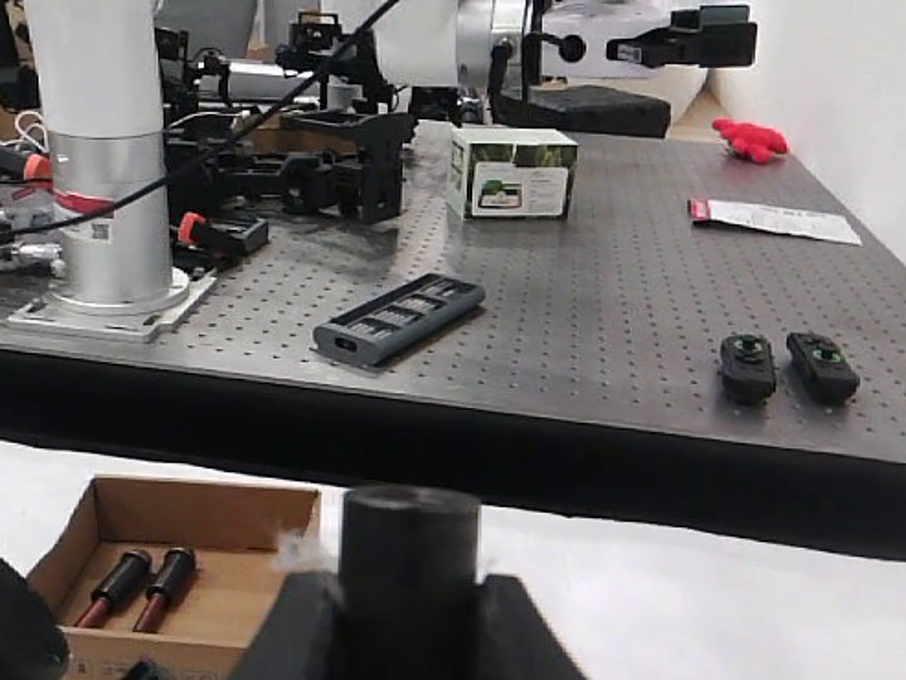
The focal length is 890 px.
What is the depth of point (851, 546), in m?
0.686
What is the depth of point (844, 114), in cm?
141.3
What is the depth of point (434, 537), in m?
0.108
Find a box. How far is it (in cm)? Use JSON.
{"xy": [509, 173], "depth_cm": 113.7}
